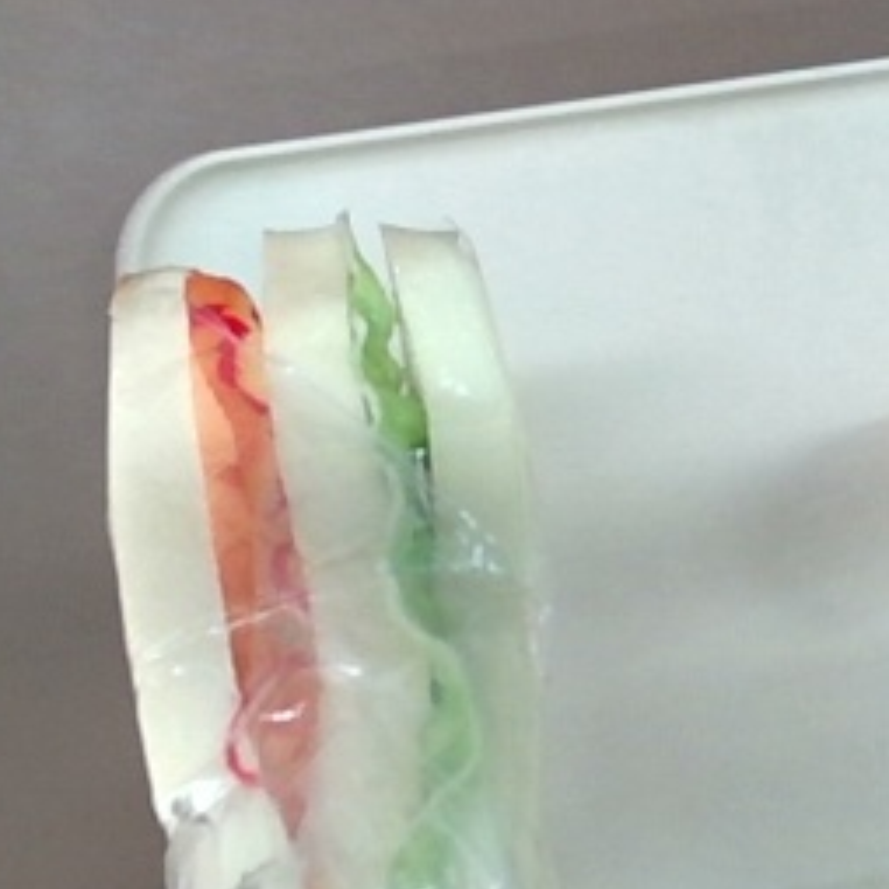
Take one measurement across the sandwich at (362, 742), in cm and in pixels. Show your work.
Physical span ≈ 4.0 cm
Opposite edges: (144, 760), (535, 728)
Span in the image = √((535 − 144)² + (760 − 728)²) = 392 px
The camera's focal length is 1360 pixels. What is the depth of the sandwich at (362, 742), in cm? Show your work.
Depth = focal length × physical span ÷ span in the image = 1360 × 4.0 ÷ 392 = 13.9 cm
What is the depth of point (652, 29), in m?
0.392
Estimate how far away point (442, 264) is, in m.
0.186
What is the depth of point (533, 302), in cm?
39.4
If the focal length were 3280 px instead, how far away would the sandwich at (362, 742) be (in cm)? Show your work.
Depth = focal length × physical span ÷ span in the image = 3280 × 4.0 ÷ 392 = 33.5 cm
